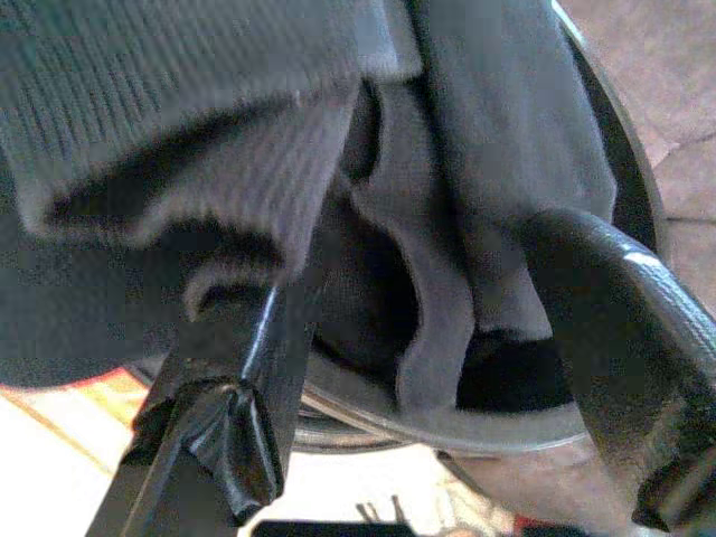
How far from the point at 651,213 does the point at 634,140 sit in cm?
5.0

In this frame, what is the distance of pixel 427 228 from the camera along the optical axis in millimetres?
127

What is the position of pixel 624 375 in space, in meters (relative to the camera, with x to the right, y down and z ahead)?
(0.039, 0.017, 0.068)

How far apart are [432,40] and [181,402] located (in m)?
0.112

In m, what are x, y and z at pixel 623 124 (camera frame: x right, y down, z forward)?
(0.167, -0.086, 0.289)

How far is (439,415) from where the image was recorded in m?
0.127

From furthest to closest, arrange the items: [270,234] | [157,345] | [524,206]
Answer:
[524,206]
[157,345]
[270,234]

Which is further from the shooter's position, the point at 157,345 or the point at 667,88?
the point at 667,88

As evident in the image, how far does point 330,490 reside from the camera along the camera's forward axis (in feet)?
2.608

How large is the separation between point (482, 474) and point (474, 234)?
0.822 meters

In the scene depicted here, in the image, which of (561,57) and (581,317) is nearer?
(581,317)

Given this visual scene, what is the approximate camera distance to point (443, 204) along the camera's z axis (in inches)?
5.12

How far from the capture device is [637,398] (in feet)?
0.215

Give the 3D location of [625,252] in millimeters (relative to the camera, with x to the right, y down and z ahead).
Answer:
(42, -1, 72)

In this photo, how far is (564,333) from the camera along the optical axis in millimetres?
87

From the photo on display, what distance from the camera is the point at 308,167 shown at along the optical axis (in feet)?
0.214

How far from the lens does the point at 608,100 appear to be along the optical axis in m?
0.292

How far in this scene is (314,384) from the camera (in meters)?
0.115

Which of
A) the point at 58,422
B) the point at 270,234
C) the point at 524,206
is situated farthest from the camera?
the point at 58,422

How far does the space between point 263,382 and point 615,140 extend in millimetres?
302

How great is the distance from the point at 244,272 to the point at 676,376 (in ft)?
0.191

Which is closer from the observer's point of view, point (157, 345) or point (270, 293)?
point (270, 293)

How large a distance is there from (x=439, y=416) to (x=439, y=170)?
69mm
